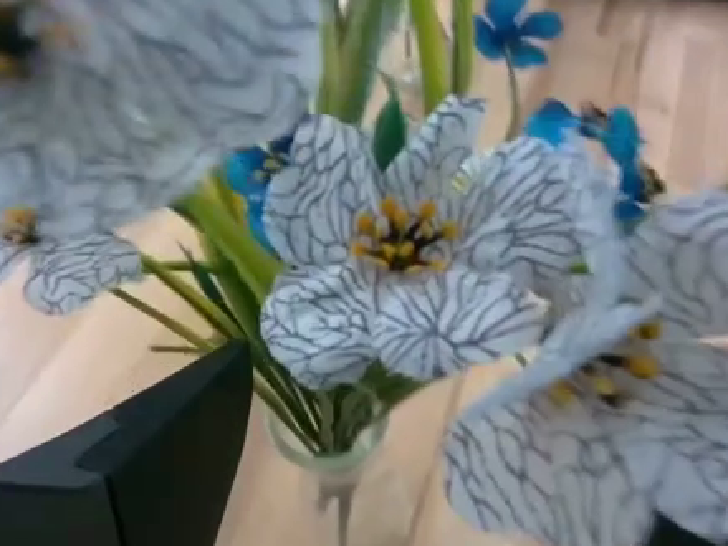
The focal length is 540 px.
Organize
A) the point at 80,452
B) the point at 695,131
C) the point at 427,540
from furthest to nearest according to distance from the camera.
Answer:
the point at 695,131
the point at 427,540
the point at 80,452

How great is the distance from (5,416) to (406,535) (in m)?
0.243

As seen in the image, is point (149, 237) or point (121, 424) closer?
point (121, 424)

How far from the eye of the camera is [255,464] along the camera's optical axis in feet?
1.089

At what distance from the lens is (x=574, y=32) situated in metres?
0.556

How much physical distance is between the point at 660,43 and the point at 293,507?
0.547m

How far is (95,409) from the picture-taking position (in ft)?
1.021

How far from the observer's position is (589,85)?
0.503m

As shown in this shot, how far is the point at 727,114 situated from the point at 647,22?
15.5cm

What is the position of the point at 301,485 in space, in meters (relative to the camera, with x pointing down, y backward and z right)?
(0.128, -0.323, -0.037)

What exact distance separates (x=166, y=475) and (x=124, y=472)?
10mm

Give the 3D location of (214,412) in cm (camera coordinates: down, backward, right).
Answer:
(2.2, -8.5, -2.4)

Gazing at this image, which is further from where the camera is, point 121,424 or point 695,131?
point 695,131

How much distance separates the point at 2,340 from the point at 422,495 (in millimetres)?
284

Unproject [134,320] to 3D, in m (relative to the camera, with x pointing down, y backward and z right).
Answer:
(0.031, -0.349, -0.150)

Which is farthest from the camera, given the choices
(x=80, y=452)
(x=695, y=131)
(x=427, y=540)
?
(x=695, y=131)

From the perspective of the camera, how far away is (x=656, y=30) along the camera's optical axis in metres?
0.548

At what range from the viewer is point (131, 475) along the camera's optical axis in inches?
2.40

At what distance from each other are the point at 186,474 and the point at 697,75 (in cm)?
58.7

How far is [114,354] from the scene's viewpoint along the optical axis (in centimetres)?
33.3

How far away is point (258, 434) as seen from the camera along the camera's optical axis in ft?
1.128

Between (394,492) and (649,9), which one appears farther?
(649,9)

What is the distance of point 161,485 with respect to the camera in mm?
68
